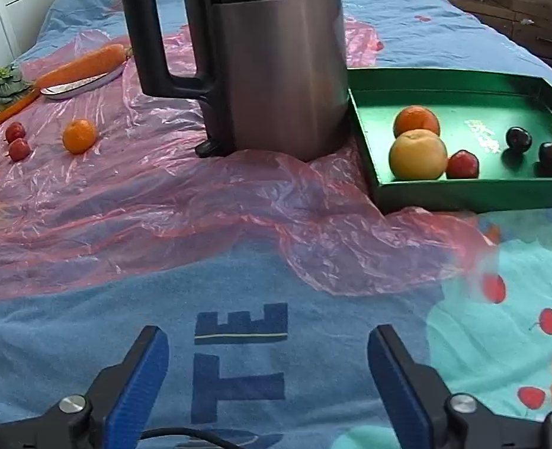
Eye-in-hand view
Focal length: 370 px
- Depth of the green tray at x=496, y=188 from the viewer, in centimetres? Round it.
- ~25 centimetres
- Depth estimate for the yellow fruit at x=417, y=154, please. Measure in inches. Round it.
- ~11 inches
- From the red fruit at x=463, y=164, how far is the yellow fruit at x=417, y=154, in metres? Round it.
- ~0.04 metres
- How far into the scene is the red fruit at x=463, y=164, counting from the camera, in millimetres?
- ~272 millimetres
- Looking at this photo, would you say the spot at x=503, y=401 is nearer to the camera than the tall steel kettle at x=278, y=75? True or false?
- true
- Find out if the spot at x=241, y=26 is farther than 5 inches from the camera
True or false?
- true
